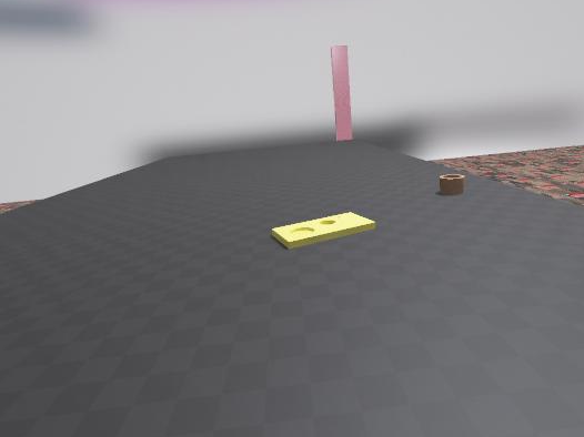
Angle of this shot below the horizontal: 15 degrees
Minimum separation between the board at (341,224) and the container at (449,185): 166 mm
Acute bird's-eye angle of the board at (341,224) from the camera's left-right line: 21 degrees
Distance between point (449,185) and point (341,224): 207 mm
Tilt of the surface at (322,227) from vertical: 84 degrees
